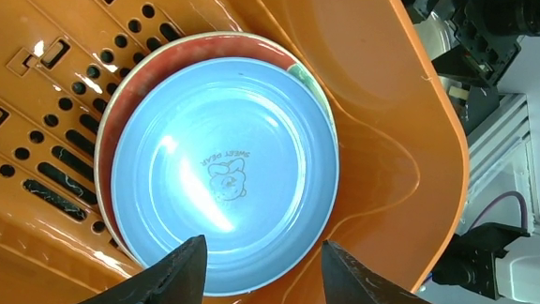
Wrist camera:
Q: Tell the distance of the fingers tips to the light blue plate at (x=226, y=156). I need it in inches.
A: 7.1
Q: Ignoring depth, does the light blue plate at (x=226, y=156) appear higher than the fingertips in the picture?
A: yes
